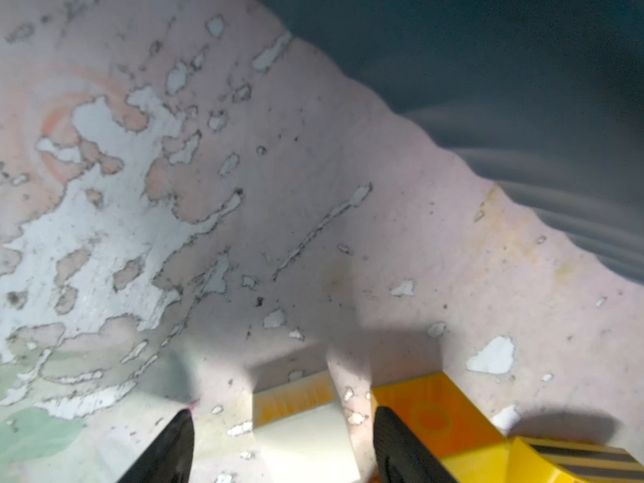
The distance from the gripper fingertips to the white brick at (x=304, y=443) is what?
=> The distance separating the white brick at (x=304, y=443) from the fingertips is 0.012 metres.
